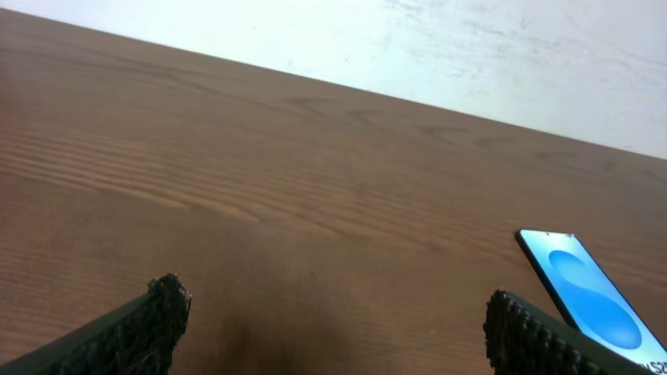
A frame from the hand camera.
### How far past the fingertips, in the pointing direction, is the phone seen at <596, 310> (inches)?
5.9 inches

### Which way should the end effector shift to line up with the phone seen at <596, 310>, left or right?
right

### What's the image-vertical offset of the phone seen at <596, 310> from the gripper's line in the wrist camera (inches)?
down 6.2 inches

